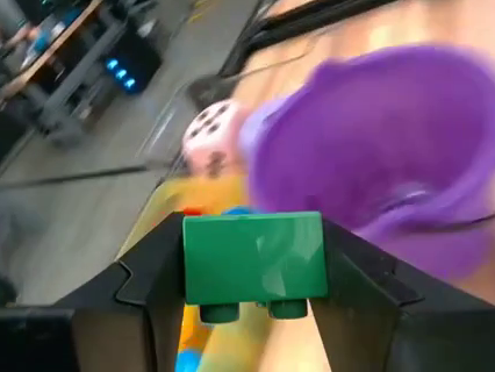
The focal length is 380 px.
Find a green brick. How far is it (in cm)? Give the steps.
Location: (253, 254)
Edge pixels: (185, 261), (323, 256)
Size in pixels = √((323 - 185)² + (261 - 256)²) = 138 px
Real size ≈ 3.1 cm
Depth = focal length × real size / size in pixels = 380 × 3.1 / 138 = 8.5 cm
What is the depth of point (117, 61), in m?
3.514
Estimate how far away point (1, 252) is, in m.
3.184
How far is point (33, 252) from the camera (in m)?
2.833
